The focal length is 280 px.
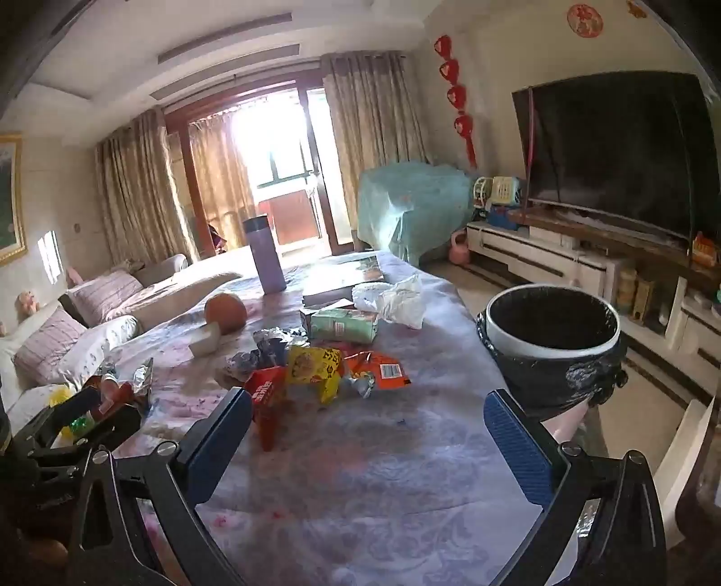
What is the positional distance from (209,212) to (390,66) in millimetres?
2392

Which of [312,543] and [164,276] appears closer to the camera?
[312,543]

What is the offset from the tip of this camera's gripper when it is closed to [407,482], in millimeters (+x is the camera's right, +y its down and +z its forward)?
(31, 92, 43)

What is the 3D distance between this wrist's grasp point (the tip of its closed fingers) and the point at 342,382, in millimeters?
162

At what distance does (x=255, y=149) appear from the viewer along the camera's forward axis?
93.56 inches

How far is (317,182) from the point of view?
2.52 metres

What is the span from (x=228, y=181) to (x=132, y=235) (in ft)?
3.92

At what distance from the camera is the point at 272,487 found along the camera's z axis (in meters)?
0.19

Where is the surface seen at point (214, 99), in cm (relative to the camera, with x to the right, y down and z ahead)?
(-152.9, -210.9, 193.9)

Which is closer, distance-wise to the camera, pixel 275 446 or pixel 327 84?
pixel 275 446

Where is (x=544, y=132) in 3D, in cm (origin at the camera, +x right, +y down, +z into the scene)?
(93.3, -89.7, 100.3)

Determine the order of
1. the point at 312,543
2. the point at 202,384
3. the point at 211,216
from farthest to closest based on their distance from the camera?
the point at 211,216 > the point at 202,384 > the point at 312,543

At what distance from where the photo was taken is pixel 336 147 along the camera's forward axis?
93.71 inches

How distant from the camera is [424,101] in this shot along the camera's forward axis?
86.28 inches

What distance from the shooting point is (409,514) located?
149 mm

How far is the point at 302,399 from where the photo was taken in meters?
0.28

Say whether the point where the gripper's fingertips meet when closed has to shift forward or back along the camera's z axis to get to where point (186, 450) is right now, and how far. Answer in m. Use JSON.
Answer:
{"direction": "back", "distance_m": 0.058}

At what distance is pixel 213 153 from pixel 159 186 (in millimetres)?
651

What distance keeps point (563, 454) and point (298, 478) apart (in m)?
0.20

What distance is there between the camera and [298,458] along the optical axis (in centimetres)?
21.6

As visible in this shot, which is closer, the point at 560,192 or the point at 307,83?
the point at 560,192

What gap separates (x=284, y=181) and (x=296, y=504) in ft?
9.34

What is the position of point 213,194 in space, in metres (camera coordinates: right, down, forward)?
(-1.555, -1.147, 2.405)

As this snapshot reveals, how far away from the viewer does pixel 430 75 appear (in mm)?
1913

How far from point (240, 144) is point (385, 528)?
3.10 metres

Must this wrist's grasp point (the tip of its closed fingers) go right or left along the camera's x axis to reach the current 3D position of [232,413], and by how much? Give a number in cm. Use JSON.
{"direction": "left", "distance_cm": 5.6}

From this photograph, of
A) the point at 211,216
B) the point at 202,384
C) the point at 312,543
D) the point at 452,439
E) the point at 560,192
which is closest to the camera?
the point at 312,543
